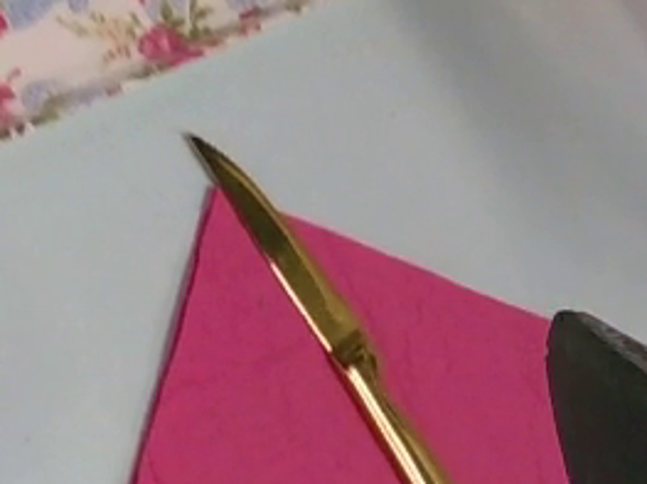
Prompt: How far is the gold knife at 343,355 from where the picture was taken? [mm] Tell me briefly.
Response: 387 mm from the camera.

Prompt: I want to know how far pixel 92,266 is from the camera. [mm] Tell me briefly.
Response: Estimated at 345 mm.

